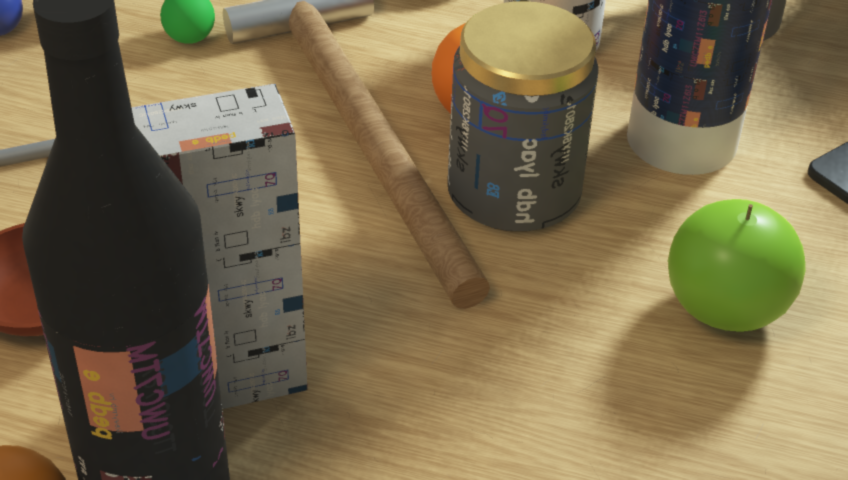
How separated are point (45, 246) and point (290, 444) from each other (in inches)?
8.79

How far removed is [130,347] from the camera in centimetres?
59.6

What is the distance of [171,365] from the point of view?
615mm

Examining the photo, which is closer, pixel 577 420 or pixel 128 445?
pixel 128 445

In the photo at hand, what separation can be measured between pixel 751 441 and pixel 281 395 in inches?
10.28

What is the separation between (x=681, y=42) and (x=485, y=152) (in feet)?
0.472

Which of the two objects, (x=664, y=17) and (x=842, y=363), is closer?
(x=842, y=363)

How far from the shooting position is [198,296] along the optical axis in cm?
61.0

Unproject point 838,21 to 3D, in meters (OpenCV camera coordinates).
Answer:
(0.320, -0.169, 1.065)

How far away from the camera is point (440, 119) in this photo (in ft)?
3.156

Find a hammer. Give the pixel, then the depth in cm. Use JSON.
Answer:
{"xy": [367, 129], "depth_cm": 91.3}

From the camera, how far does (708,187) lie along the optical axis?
91.5 cm

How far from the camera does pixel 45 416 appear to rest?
2.486 feet

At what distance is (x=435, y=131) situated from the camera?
3.123 ft

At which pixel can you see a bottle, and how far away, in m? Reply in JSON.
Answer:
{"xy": [119, 271], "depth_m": 0.569}

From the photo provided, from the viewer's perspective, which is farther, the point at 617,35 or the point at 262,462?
the point at 617,35

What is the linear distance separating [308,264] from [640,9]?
378mm

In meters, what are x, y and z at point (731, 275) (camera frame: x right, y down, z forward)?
(0.172, 0.020, 0.771)

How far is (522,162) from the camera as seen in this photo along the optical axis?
2.729 feet
